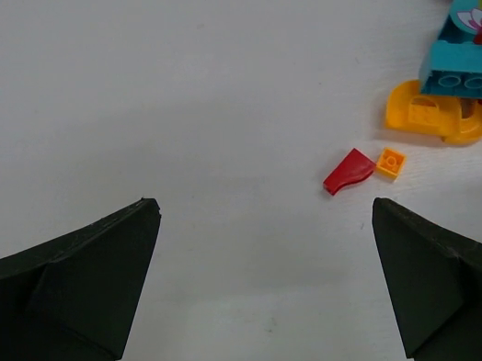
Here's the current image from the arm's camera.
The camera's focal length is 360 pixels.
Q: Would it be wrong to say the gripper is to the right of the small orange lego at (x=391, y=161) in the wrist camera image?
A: yes
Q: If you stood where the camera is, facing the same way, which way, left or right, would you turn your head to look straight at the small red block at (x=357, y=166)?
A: right
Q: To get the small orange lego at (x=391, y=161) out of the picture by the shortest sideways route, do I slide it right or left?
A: right
